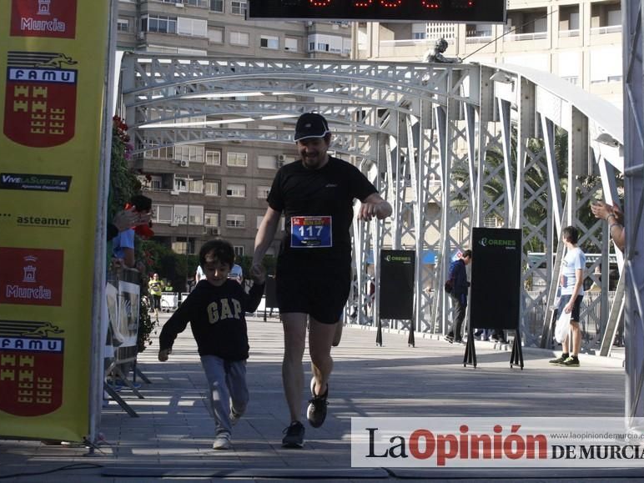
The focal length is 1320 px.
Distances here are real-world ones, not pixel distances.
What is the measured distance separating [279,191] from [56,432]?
200 centimetres

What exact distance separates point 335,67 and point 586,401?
1941 cm

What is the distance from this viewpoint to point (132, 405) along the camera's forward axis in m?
10.8

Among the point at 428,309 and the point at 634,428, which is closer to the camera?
the point at 634,428

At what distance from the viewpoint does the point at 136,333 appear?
38.6 ft

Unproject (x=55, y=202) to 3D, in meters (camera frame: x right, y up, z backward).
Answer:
(-1.55, 0.23, -7.63)

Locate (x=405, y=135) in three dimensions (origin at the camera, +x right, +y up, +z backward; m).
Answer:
(2.38, 3.01, -37.46)

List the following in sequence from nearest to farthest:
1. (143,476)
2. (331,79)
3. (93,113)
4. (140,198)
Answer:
1. (143,476)
2. (93,113)
3. (140,198)
4. (331,79)

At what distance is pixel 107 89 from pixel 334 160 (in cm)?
147

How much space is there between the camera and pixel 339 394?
1179 centimetres

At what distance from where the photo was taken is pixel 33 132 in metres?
7.65

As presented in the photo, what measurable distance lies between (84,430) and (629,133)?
13.0 feet

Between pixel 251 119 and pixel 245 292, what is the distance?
2903 cm

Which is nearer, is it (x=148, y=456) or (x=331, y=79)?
(x=148, y=456)

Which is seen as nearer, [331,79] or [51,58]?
[51,58]

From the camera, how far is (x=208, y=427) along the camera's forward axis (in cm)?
906

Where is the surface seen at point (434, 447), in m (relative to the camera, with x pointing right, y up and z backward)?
(0.65, -1.20, -7.67)

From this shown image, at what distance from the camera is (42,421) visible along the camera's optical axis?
7.63m

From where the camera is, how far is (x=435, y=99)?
101 ft

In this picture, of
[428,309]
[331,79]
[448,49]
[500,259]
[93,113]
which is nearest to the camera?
[93,113]

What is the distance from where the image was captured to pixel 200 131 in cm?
4147

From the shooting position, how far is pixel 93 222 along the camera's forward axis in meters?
7.63

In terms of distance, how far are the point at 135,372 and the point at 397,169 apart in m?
25.2
